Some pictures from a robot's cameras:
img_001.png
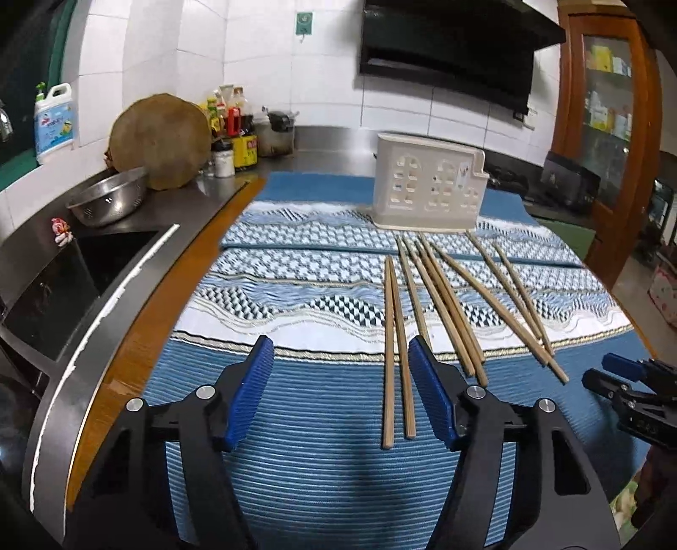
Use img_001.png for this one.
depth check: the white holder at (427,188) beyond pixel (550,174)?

nope

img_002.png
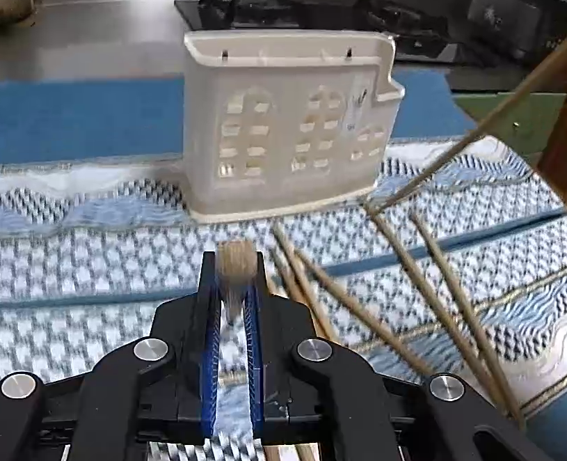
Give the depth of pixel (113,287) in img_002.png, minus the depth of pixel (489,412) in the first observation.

9.0 inches

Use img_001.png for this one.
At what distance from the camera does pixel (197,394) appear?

2.7 inches

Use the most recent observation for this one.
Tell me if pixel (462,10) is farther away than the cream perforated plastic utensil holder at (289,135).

yep

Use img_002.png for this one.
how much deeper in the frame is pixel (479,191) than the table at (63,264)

6.2 inches

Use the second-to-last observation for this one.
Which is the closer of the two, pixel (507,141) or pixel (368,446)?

pixel (368,446)

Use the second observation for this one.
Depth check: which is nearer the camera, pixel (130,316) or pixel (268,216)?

pixel (130,316)

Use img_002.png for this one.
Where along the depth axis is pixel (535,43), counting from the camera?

38.8 inches

